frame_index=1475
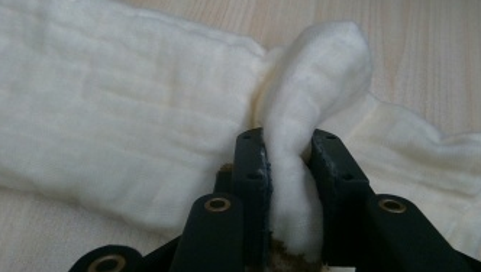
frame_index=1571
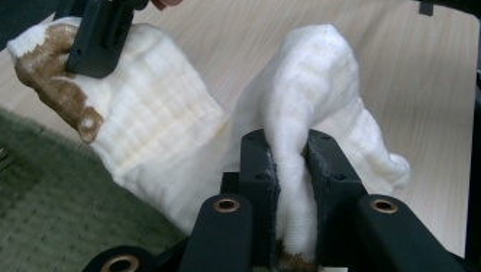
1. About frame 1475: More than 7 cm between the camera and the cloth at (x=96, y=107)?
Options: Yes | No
Yes
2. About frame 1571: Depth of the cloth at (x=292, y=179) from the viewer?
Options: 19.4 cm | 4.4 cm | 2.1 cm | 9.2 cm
9.2 cm
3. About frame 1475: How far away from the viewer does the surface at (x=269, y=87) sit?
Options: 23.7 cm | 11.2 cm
11.2 cm
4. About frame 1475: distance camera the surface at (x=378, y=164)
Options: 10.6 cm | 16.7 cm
10.6 cm
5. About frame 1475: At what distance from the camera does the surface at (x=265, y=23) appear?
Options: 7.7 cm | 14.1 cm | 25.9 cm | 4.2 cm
14.1 cm
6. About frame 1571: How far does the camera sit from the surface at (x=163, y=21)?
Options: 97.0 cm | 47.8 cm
47.8 cm
